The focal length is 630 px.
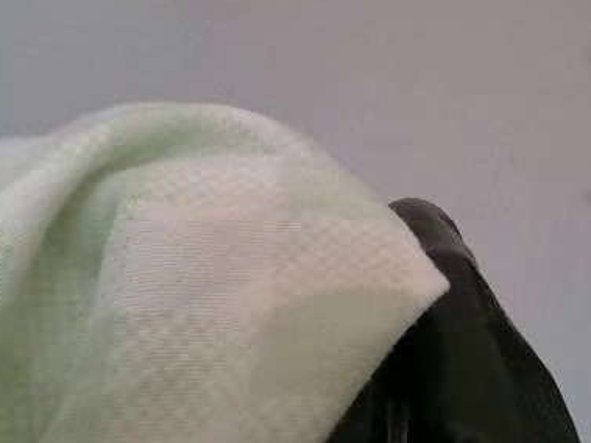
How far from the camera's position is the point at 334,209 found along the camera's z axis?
69mm

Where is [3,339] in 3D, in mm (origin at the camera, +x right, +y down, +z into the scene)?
(-32, 13, 71)

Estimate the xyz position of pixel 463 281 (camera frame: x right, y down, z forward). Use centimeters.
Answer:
(1.8, 0.6, 6.8)

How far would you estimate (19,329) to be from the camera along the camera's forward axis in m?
0.072

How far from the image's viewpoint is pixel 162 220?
0.067 metres

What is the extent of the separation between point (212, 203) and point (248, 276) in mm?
10

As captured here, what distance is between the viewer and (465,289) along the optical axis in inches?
2.64

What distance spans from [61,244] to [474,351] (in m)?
0.047

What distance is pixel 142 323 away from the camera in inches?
2.42

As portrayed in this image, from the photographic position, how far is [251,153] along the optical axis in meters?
0.073

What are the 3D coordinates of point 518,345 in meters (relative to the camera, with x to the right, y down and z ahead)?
(0.023, 0.013, 0.065)

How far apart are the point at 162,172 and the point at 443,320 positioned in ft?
0.110

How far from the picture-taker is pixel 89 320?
6.4 centimetres

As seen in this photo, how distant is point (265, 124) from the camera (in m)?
0.078

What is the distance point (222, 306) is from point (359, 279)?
0.046 feet

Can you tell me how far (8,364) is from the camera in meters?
0.071
